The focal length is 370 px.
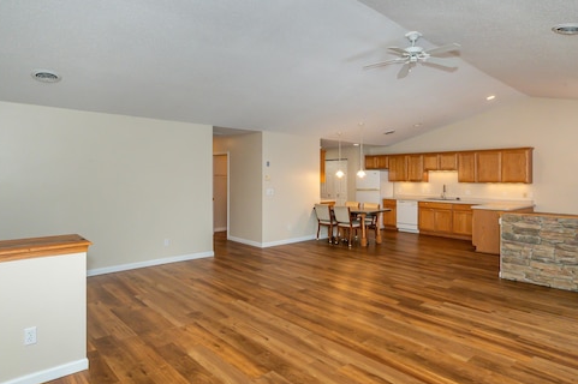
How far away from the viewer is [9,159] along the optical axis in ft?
15.5

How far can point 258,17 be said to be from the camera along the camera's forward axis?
3.31 metres

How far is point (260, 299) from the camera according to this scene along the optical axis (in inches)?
178

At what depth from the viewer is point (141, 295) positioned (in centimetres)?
465

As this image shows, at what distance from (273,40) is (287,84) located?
136 cm

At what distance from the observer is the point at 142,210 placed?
594 cm

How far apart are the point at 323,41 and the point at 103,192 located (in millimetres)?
3878

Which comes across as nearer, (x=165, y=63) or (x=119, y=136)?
(x=165, y=63)

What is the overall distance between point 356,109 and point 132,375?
17.8ft

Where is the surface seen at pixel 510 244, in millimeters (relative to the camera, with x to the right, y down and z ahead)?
(3190, 742, 5398)

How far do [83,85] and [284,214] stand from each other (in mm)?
4675

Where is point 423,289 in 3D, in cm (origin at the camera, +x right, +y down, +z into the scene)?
(175, 126, 492)

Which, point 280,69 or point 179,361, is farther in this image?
point 280,69

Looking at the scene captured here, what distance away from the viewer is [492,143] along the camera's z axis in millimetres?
8556

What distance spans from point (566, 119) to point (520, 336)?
5963mm

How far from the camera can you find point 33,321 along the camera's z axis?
9.16 feet

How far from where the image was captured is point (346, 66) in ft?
15.9

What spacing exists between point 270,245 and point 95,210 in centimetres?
345

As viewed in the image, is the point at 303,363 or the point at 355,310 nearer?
the point at 303,363

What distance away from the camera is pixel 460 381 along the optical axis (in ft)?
9.14

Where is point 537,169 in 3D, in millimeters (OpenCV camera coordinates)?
(5336, -493, 7924)

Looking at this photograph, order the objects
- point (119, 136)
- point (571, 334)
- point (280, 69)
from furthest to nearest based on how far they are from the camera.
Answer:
point (119, 136) > point (280, 69) > point (571, 334)

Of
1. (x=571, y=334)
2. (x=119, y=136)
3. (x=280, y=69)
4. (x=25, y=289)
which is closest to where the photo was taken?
(x=25, y=289)
